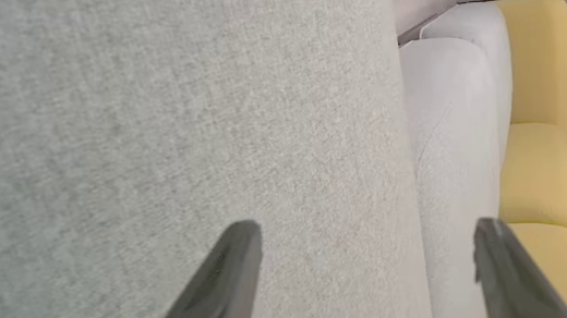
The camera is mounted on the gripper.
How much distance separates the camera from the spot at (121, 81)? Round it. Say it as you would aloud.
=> Fourteen centimetres
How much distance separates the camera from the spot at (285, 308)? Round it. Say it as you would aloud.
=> Twenty centimetres
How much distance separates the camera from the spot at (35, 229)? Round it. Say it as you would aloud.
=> Twelve centimetres
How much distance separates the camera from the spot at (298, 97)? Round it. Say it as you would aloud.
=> Twenty-one centimetres
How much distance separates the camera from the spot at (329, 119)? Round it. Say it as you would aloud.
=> Twenty-four centimetres
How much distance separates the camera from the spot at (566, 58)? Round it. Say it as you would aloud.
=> Two hundred sixty-three centimetres
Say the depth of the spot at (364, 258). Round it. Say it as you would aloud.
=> Twenty-seven centimetres
